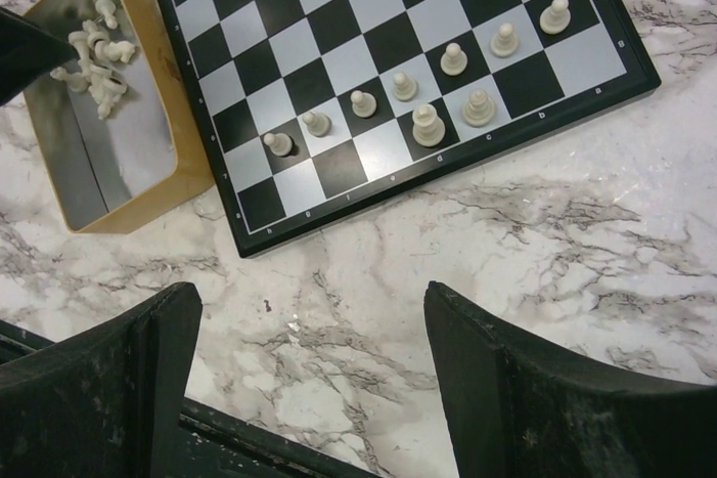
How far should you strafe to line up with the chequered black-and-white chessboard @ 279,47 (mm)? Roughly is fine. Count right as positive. -27
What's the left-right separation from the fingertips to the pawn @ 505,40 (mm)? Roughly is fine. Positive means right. +109
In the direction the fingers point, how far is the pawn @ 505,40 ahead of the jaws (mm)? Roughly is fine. 167
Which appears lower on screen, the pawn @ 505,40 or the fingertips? the fingertips
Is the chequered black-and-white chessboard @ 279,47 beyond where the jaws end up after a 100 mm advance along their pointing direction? yes
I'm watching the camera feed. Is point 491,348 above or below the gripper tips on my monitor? below
